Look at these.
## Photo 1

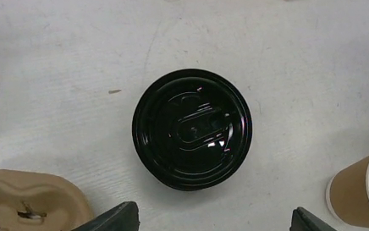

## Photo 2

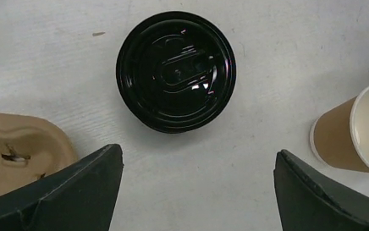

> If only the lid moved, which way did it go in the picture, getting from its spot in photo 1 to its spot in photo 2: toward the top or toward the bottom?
Toward the top
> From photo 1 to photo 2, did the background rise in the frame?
Yes
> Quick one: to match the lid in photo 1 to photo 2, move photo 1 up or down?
Up
